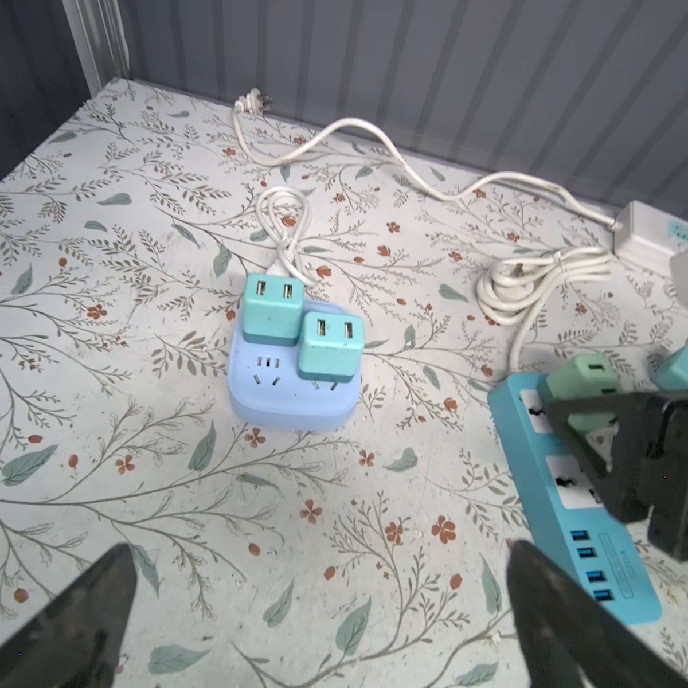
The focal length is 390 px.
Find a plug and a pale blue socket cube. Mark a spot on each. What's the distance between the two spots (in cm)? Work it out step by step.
Plug: pixel (333, 335), depth ≈ 24.8 cm
Pale blue socket cube: pixel (272, 313), depth ≈ 26.0 cm
Gap across the image ≈ 4.3 cm
Depth gap = 26.0 − 24.8 = 1.2 cm
Distance = √(gap across the image² + depth gap²) = √(4.3² + 1.2²) = 4.5 cm
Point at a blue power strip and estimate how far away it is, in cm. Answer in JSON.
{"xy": [581, 538], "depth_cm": 24.9}
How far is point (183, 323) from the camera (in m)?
0.33
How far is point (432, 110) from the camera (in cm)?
51.6
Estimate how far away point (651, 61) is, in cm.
43.3
